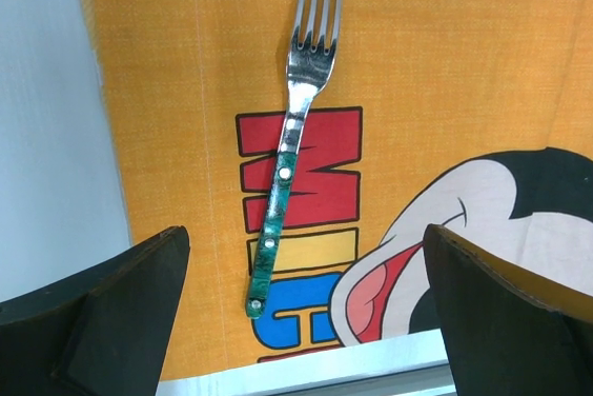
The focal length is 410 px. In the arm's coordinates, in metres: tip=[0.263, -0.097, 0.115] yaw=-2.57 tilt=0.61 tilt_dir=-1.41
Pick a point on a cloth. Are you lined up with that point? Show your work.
Cloth: pixel (477, 97)
Going straight down, the gripper lands at: (260, 164)
Error right in the image ~ 0.141 m
Error up in the image ~ 0.034 m
Image right, in the arm's axes = (cos(yaw), sin(yaw)) = (cos(-2.57), sin(-2.57)) = (-0.841, -0.541)
Image up, in the arm's axes = (-sin(yaw), cos(yaw)) = (0.541, -0.841)
Move = error right * image right + error up * image up = 0.141 * (-0.841, -0.541) + 0.034 * (0.541, -0.841) = (-0.100, -0.105) m
Target = tip + move = (0.263, -0.097) + (-0.100, -0.105) = (0.163, -0.202) m
Distance to move = sqrt((-0.100)**2 + (-0.105)**2) = 0.145 m
Lined up (within 0.02 m)? 0.145 >= 0.02, so no
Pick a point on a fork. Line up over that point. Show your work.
Fork: pixel (311, 55)
Going straight down, the gripper lands at: (260, 164)
Error right in the image ~ 0.027 m
Error up in the image ~ 0.061 m
Image right, in the arm's axes = (cos(yaw), sin(yaw)) = (cos(-2.57), sin(-2.57)) = (-0.841, -0.541)
Image up, in the arm's axes = (-sin(yaw), cos(yaw)) = (0.541, -0.841)
Move = error right * image right + error up * image up = 0.027 * (-0.841, -0.541) + 0.061 * (0.541, -0.841) = (0.010, -0.066) m
Target = tip + move = (0.263, -0.097) + (0.010, -0.066) = (0.273, -0.163) m
Distance to move = sqrt(0.010**2 + (-0.066)**2) = 0.067 m
Lined up to begin with (within 0.02 m)? 0.067 >= 0.02, so no
